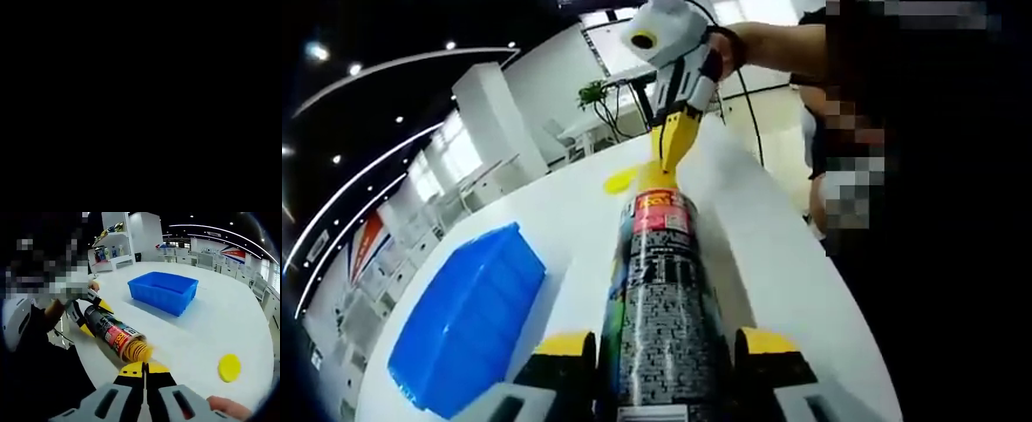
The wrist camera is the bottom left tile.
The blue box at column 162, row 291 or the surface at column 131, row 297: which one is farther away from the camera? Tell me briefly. Farther: the surface at column 131, row 297
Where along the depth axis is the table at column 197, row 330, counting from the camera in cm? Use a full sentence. The camera is 21.9 cm from the table at column 197, row 330.
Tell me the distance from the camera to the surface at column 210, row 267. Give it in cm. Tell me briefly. About 152.4 cm.
